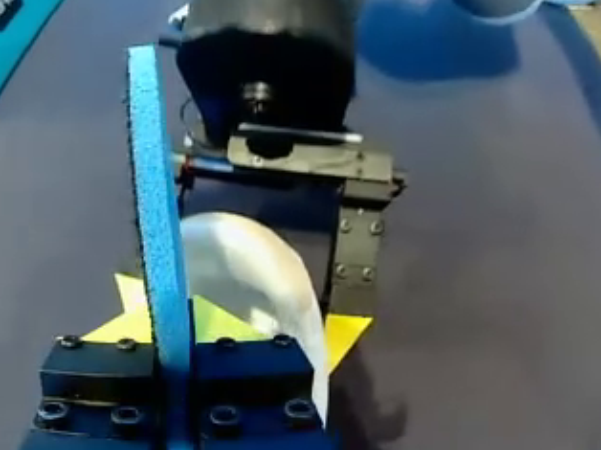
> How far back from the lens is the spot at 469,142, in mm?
280 mm.
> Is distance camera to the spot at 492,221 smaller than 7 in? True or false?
False.
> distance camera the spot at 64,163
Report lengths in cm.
26.7 cm.
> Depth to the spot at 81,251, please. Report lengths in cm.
23.6 cm.
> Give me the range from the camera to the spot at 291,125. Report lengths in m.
0.173 m.
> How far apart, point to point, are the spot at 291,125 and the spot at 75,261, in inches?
6.6 in.
